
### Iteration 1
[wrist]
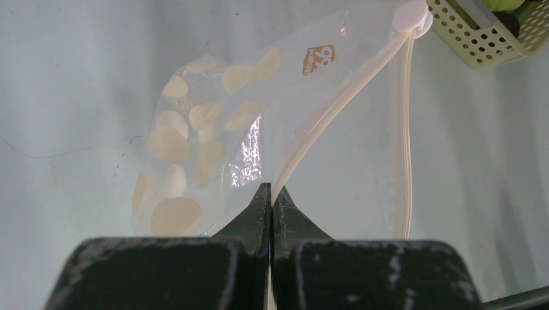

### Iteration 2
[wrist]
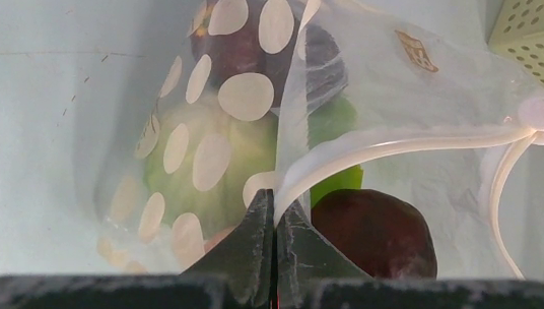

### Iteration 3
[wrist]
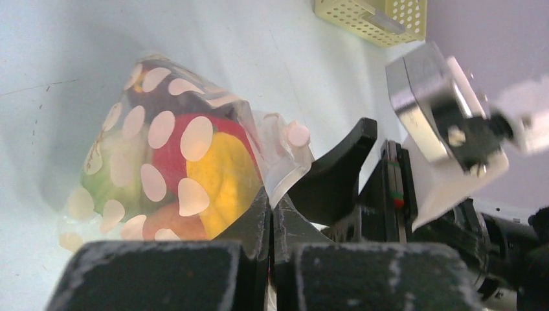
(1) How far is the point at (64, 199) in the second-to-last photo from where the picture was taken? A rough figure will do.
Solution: About 30 centimeters
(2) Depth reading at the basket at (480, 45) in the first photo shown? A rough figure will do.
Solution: About 37 centimeters
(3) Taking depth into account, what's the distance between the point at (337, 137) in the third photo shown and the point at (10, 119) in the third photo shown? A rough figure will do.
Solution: About 43 centimeters
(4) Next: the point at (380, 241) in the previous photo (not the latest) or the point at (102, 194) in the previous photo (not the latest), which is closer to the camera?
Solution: The point at (380, 241) in the previous photo (not the latest)
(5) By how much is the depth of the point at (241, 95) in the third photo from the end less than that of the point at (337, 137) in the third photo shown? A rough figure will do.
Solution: 13 centimeters
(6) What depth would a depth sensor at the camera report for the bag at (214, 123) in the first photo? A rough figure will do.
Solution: About 36 centimeters
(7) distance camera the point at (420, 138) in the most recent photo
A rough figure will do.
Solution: About 12 centimeters
